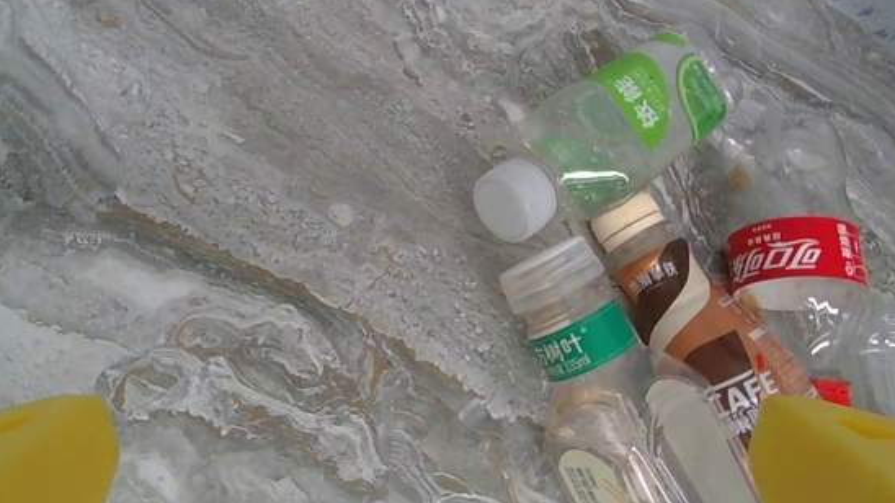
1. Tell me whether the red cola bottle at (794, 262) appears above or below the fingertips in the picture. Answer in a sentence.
In the picture, the red cola bottle at (794, 262) is above the fingertips.
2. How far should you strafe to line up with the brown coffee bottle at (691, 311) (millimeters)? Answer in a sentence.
Lining my fingers up with the brown coffee bottle at (691, 311) takes a sideways move of 114mm to the right.
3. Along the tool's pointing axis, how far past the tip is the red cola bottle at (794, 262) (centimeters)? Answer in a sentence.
Looking down the gripper's axis, the fingertips are behind the red cola bottle at (794, 262) by 19.5cm.
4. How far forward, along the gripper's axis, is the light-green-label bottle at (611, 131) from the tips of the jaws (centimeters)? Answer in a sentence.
Counting only the direction the gripper points, the light-green-label bottle at (611, 131) is ahead of the jaw tips by 18.9cm.
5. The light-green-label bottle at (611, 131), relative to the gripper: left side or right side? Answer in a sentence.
Aligning the TCP with the light-green-label bottle at (611, 131) requires a shift to the right.
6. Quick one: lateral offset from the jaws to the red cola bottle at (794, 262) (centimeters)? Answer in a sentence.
The left/right displacement of the red cola bottle at (794, 262) relative to the tool tip is 17.5cm to the right.
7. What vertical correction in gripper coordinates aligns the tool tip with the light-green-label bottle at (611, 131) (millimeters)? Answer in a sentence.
For the arm to point straight at the light-green-label bottle at (611, 131), its up/down shift in the gripper's own frame is 22mm down.
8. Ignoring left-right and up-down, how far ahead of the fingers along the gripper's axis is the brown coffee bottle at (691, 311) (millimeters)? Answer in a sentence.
Depth-wise, along the approach, the brown coffee bottle at (691, 311) lies in front of the fingers by 162mm.
